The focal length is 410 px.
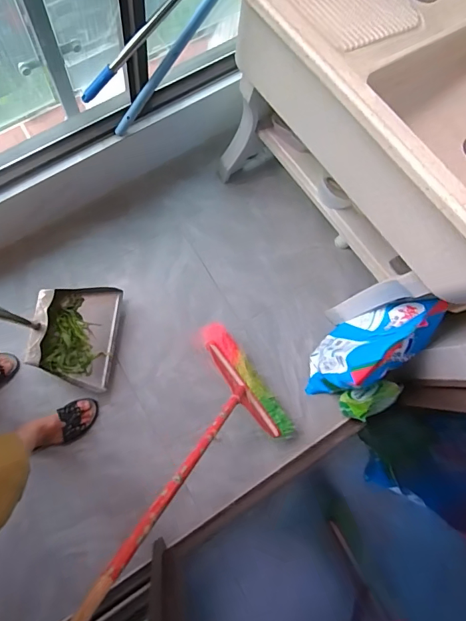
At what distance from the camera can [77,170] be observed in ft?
3.701

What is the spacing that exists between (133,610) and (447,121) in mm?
1415

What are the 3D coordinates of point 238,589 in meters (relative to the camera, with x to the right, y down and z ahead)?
(-0.006, 0.705, 1.228)

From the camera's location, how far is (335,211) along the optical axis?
1.181 metres

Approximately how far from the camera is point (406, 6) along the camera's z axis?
853mm

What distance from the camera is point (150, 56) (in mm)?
1121

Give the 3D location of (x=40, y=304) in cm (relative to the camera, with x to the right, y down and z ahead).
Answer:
(-54.2, -1.8, 109.8)

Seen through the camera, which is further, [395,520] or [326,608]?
[395,520]

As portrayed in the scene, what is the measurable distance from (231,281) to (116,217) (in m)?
0.451

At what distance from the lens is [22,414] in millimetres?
1198

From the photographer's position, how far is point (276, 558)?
4.073 ft

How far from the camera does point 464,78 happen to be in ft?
3.097

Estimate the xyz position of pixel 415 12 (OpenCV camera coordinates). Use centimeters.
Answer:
(37.9, -63.2, 85.8)

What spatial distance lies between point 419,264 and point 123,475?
945 mm

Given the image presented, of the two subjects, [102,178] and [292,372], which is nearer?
[102,178]

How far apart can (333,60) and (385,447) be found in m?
1.012

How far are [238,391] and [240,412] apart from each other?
0.153m

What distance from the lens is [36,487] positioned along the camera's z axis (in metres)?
1.211

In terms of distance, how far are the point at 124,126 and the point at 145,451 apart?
37.19 inches

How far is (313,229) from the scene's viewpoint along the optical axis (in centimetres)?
147.0

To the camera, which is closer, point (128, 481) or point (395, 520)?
point (128, 481)
